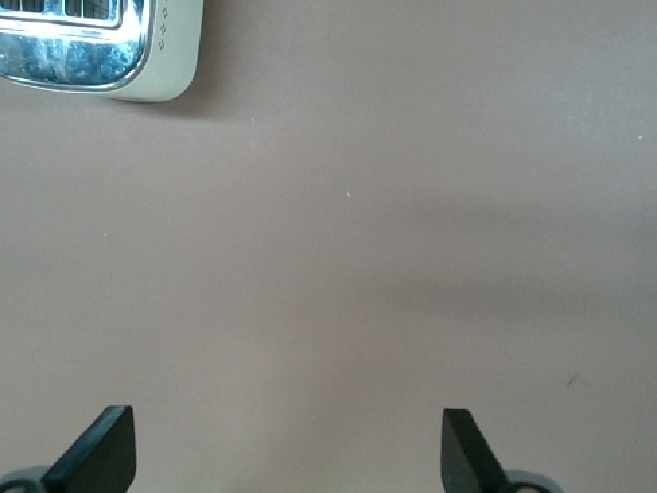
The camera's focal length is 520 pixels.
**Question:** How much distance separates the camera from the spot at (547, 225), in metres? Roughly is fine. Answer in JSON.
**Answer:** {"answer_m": 0.62}

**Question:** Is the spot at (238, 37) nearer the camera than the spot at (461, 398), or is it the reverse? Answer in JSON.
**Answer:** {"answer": "spot at (238, 37)"}

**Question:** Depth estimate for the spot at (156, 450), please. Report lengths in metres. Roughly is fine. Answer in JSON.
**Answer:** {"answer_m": 0.69}

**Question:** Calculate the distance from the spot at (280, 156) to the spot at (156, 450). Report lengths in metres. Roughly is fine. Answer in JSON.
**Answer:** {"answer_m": 0.42}

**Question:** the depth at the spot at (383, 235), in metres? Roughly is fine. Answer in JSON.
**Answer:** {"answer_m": 0.63}

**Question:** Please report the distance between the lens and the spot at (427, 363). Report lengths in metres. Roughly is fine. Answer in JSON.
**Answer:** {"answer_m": 0.66}

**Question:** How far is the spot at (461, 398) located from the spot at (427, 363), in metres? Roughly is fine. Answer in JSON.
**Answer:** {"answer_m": 0.07}

